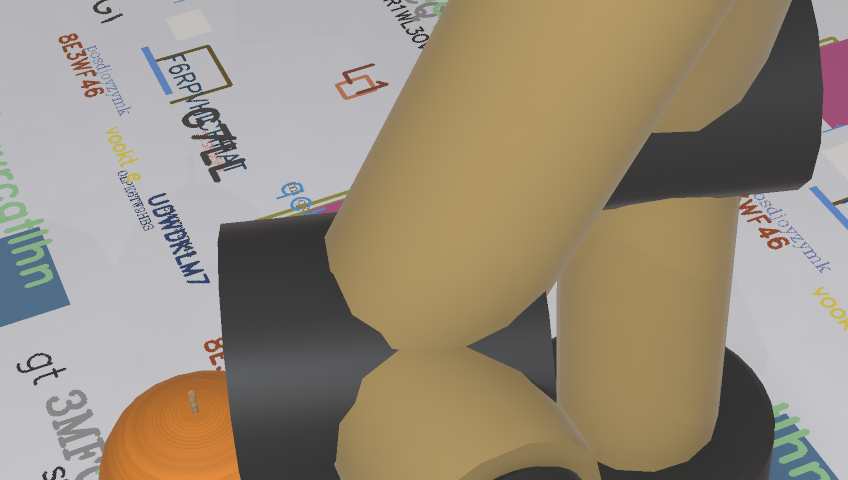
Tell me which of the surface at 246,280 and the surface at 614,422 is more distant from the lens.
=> The surface at 614,422.
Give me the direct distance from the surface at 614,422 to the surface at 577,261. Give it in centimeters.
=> Approx. 7.5 cm.
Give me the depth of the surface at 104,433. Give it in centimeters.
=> Approx. 73.9 cm.
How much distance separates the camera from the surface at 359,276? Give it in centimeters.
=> Approx. 47.1 cm.
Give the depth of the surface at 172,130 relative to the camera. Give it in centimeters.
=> Approx. 88.7 cm.
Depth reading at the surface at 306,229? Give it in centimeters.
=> Approx. 49.6 cm.
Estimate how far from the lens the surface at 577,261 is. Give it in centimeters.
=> Approx. 60.8 cm.
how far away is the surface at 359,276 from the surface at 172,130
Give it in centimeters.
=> Approx. 43.5 cm.
